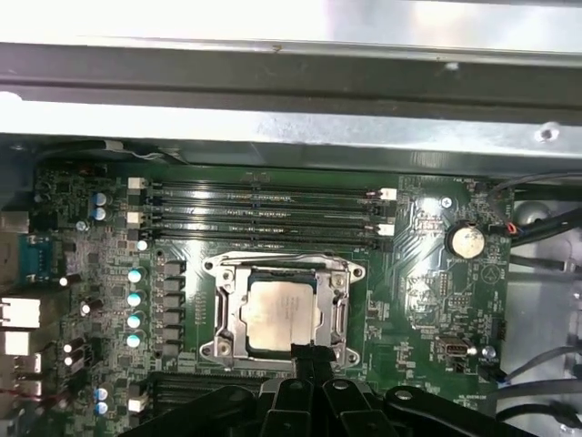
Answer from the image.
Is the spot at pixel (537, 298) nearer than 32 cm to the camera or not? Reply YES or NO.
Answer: YES
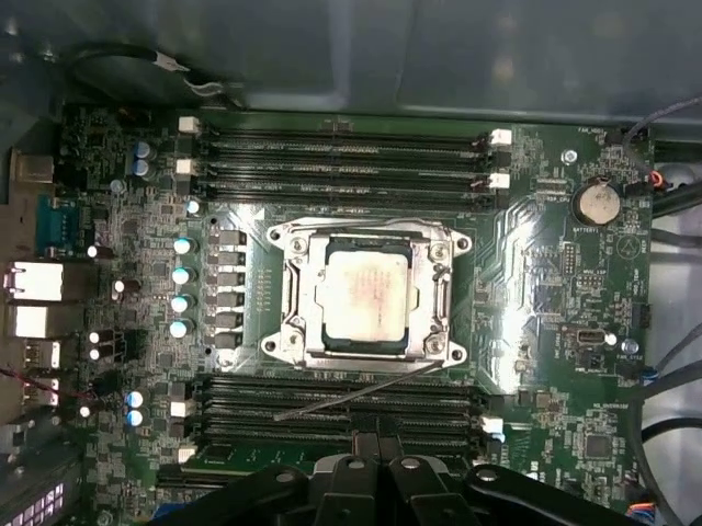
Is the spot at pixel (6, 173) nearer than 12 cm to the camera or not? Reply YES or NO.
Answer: NO
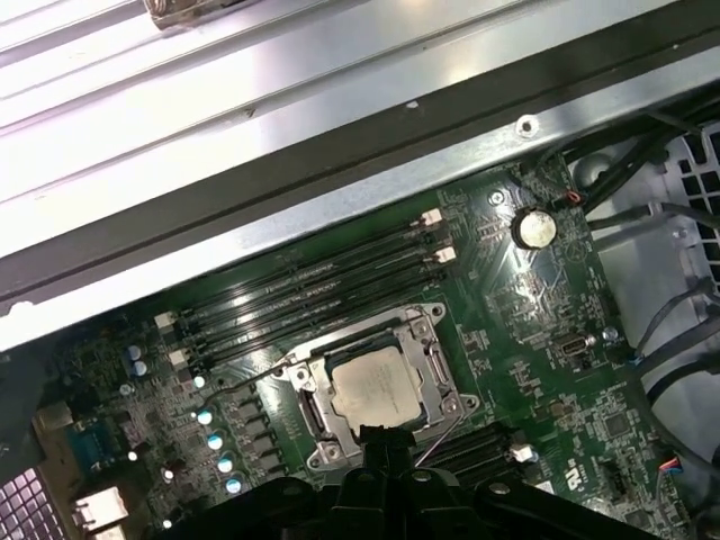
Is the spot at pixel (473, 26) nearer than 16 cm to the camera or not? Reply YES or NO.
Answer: NO
